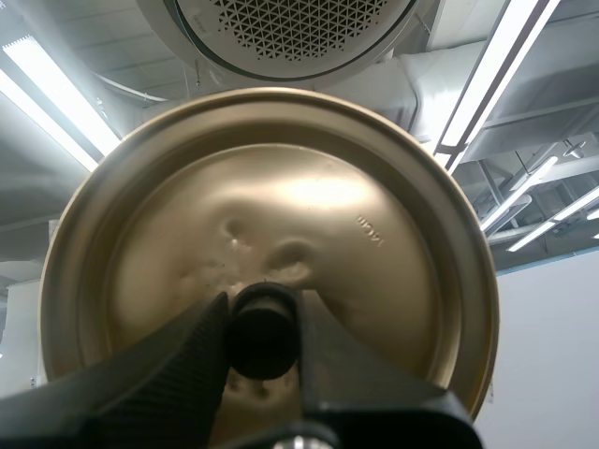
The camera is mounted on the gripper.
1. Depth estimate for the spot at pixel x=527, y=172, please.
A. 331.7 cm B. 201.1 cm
A. 331.7 cm
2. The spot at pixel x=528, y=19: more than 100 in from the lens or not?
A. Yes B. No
B. No
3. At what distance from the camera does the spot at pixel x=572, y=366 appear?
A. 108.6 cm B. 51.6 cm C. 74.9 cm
B. 51.6 cm
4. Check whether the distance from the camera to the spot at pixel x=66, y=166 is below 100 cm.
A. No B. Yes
A. No
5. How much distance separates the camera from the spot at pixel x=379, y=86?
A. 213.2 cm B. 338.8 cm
A. 213.2 cm
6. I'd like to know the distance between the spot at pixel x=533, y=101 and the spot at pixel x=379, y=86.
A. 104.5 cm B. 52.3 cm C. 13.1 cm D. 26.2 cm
A. 104.5 cm
